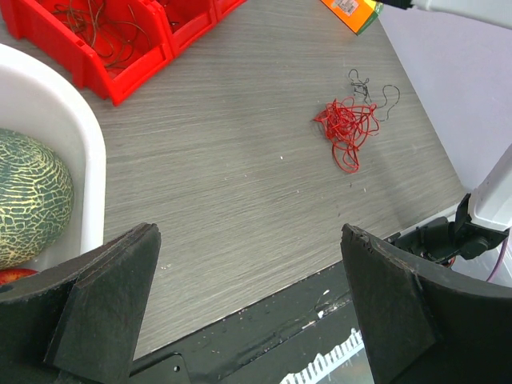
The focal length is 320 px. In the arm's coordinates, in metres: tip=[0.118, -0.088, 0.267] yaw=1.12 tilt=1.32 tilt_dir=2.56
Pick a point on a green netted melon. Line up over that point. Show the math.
Green netted melon: pixel (36, 183)
Where the gripper would land: (149, 288)
Error right in the picture ≈ -0.114 m
Error up in the picture ≈ 0.061 m
Picture right, in the arm's axes = (cos(yaw), sin(yaw)) = (cos(1.12), sin(1.12)) = (0.436, 0.900)
Picture up, in the arm's axes = (-sin(yaw), cos(yaw)) = (-0.900, 0.436)
Move = error right × picture right + error up × picture up = -0.114 × (0.436, 0.900) + 0.061 × (-0.900, 0.436) = (-0.105, -0.076) m
New position = tip + move = (0.118, -0.088) + (-0.105, -0.076) = (0.013, -0.164) m
Length of the move = √((-0.105)² + (-0.076)²) = 0.130 m
Lined up to begin with (within 0.02 m)? 0.130 ≥ 0.02, so no
